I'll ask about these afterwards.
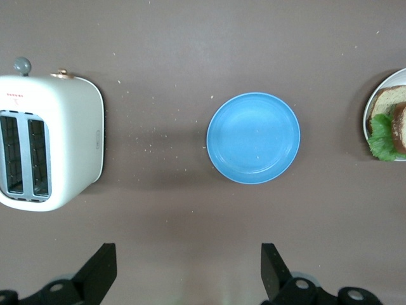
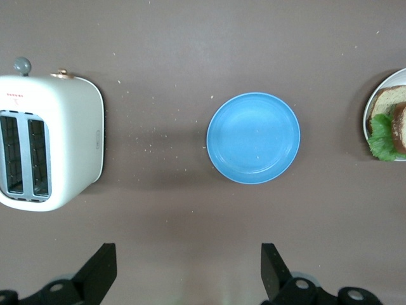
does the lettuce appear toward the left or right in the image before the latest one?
right
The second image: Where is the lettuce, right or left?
right
